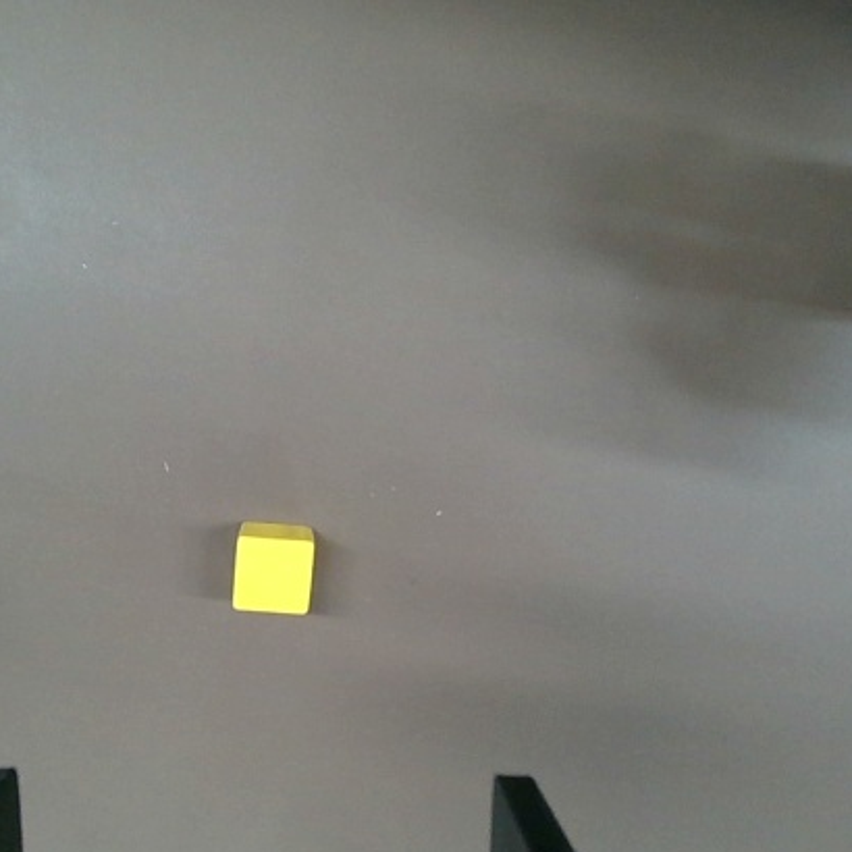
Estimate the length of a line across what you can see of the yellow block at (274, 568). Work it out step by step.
Real size ~ 5.2 cm
Edges: (233, 565), (314, 571)
Size in pixels = sqrt((314 - 233)**2 + (571 - 565)**2) = 81 px
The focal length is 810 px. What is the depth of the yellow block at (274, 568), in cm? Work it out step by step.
Depth = focal length * real size / size in pixels = 810 * 5.2 / 81 = 52.0 cm
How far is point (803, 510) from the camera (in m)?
0.56
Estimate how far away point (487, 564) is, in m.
0.57
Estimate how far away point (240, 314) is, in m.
0.54
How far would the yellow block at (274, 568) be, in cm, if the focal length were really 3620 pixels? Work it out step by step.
Depth = focal length * real size / size in pixels = 3620 * 5.2 / 81 = 232.4 cm
